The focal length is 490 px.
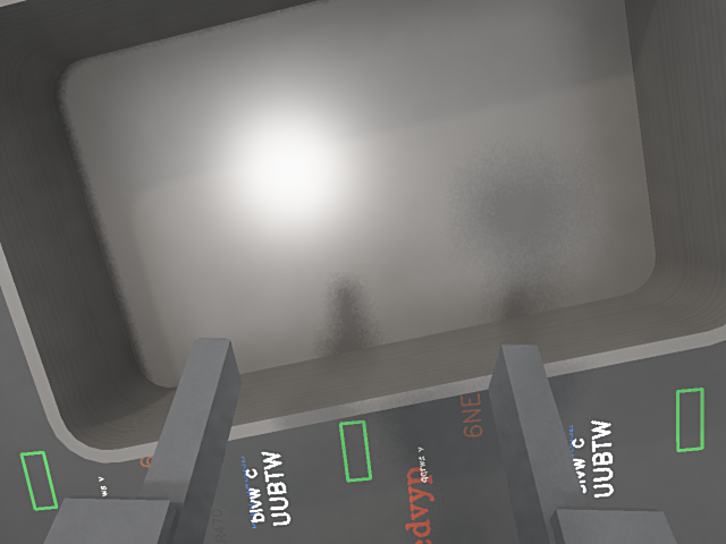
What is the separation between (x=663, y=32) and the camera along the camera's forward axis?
200mm

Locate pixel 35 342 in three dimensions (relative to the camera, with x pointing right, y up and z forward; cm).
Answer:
(-12.7, -2.7, 19.0)

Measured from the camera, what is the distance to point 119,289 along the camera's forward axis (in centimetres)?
25.0

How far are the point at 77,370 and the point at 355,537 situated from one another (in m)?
0.172

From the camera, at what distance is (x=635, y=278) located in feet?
0.798

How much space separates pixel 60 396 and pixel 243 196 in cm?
11.6

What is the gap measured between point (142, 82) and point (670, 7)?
229 mm

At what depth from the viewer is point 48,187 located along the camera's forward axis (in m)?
0.217

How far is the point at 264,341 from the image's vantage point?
253 millimetres

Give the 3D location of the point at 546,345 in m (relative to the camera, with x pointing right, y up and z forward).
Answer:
(0.076, -0.030, 0.204)

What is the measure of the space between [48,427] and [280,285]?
0.153 m

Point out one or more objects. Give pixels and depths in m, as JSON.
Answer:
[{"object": "bin", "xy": [352, 198], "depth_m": 0.239}]

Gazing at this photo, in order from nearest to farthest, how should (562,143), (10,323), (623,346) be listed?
1. (623,346)
2. (562,143)
3. (10,323)

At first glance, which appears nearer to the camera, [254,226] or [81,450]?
[81,450]

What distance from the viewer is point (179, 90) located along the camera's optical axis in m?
0.232

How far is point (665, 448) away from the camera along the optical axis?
0.858 feet

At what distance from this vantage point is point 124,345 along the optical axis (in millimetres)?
249

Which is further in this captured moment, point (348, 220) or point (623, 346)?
point (348, 220)
